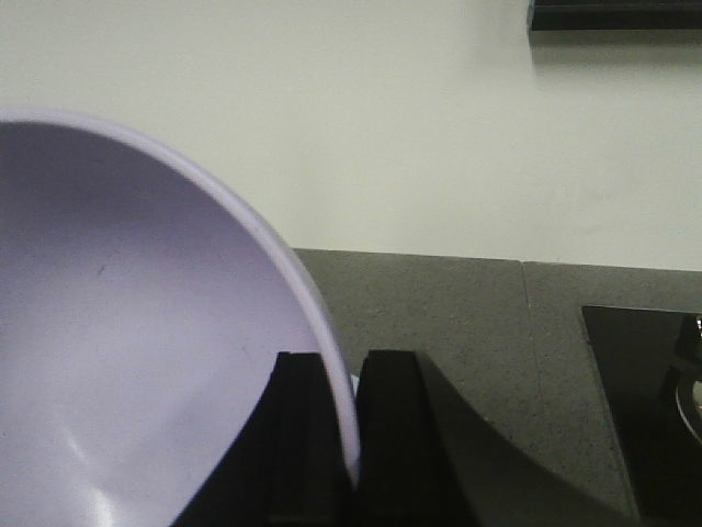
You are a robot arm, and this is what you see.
Depth of point (429, 264) from the viewer?
Approximately 75.2 centimeters
From point (91, 473), how far is point (229, 81)?
Approximately 62.8 centimeters
What is the depth value of point (91, 473)?
Approximately 15.3 centimeters
For this image, determine the depth of point (229, 81).
Approximately 70.9 centimeters
What's the distance from my viewpoint to point (514, 235)?
Approximately 73.4 centimeters
Tell me the distance from the camera to point (83, 356).
Approximately 15.5 centimeters
